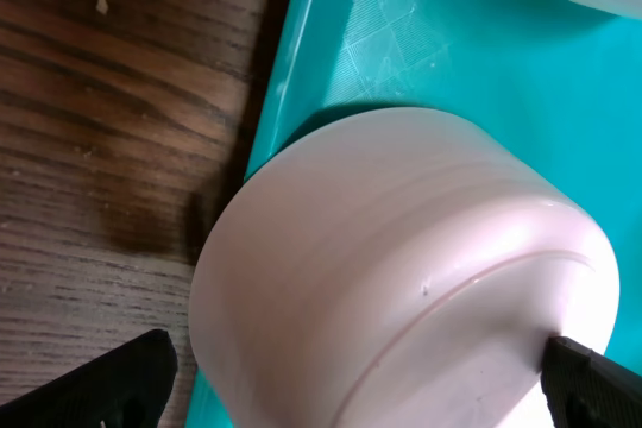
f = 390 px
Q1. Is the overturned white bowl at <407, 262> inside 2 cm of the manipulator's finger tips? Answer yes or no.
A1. no

